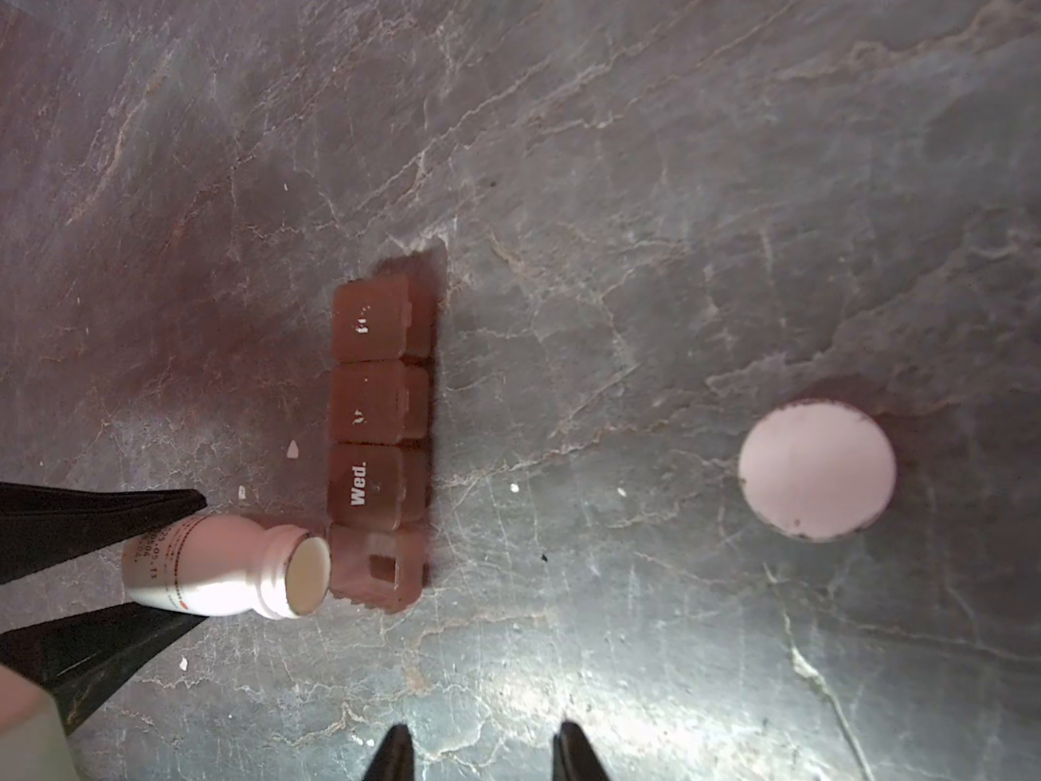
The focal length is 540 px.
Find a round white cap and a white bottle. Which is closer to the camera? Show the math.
Round white cap: pixel (815, 470), depth ~ 12.8 cm
White bottle: pixel (216, 571), depth ~ 18.1 cm
Compare the depths: 12.8 < 18.1
Closer to the camera: round white cap
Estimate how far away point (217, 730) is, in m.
0.301
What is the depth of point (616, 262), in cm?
16.8
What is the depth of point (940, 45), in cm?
12.3
